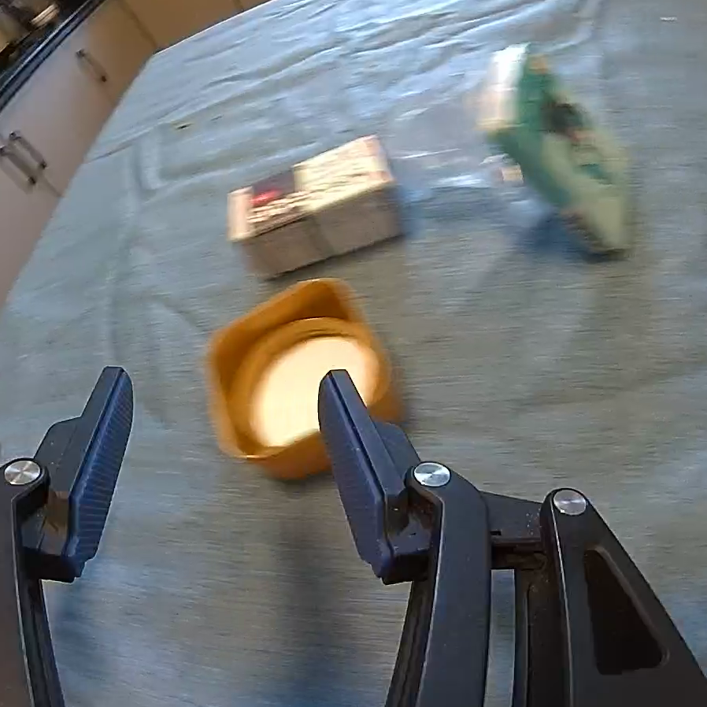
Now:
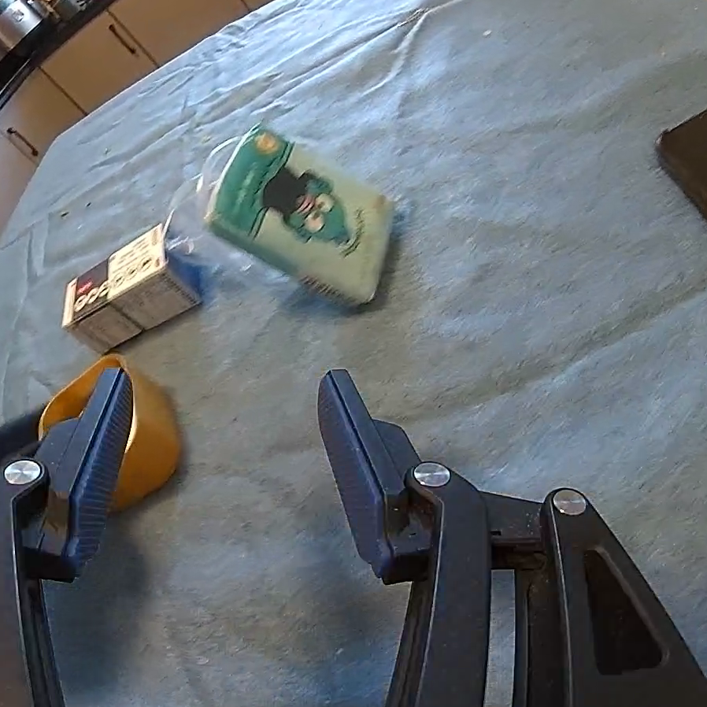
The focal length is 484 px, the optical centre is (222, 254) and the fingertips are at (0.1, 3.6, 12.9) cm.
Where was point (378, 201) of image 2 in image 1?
[621, 150]
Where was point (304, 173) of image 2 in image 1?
[563, 105]
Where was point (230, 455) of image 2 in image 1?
[468, 409]
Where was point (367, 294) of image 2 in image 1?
[619, 241]
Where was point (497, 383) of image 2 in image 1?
out of view
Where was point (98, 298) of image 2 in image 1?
[288, 210]
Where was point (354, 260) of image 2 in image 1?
[613, 204]
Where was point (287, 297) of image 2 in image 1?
[522, 235]
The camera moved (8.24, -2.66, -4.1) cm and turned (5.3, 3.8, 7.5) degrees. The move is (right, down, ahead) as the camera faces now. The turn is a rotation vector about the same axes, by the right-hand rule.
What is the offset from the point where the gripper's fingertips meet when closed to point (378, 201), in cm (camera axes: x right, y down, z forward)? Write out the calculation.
Same point in image 1: (621, 150)
Lens distortion: too large to triangulate
Estimated depth: about 20.4 cm
Right of the camera: about 6.8 cm
Down from the camera: about -2.3 cm
Offset = (right, down, depth) - fingertips = (6.8, -2.3, 20.4) - (0.1, 3.6, 12.9) = (6.7, -5.9, 7.5) cm
Between the fingers? no
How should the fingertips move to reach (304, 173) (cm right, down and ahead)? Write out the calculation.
Same point in image 1: (563, 105)
Lens distortion: too large to triangulate
Estimated depth: about 19.6 cm
Right of the camera = (x - centre x) * depth / focal length = (304 - 222) * 19.6 / 484 = 3.3 cm
Down from the camera = (y - centre y) * depth / focal length = (173 - 254) * 19.6 / 484 = -3.3 cm
Offset = (right, down, depth) - fingertips = (3.3, -3.3, 19.6) - (0.1, 3.6, 12.9) = (3.2, -6.9, 6.7) cm
Between the fingers? no
